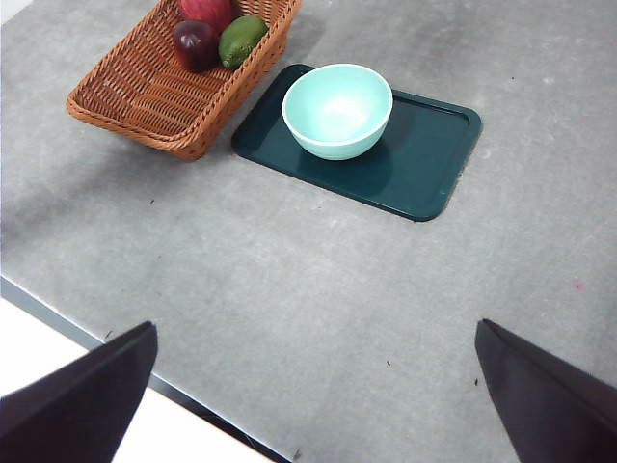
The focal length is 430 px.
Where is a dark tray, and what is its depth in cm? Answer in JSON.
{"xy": [408, 174], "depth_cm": 47.8}
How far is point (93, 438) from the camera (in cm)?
9.5
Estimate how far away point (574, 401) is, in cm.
8.2
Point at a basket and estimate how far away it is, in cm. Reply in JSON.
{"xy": [138, 94], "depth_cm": 57.8}
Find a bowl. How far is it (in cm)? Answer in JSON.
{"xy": [337, 108], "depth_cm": 51.3}
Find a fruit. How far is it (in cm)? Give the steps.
Location: (196, 39)
Endpoints: (175, 47), (217, 45)
Apparent size = sqrt((217 - 175)**2 + (47 - 45)**2) = 42 px
Real size ~ 5.3 cm
Distance from the camera = focal length * real size / apparent size = 430 * 5.3 / 42 = 54.3 cm
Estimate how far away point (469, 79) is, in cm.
54.2
